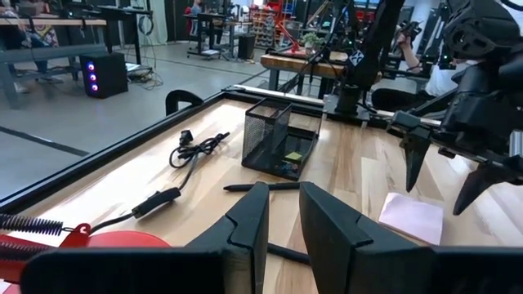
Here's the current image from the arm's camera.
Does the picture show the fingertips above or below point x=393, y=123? below
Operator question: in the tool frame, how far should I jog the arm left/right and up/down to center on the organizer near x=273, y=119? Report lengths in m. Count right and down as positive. 0.004, 0.045
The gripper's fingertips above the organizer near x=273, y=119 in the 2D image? no
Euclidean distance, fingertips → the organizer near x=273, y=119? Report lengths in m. 0.328
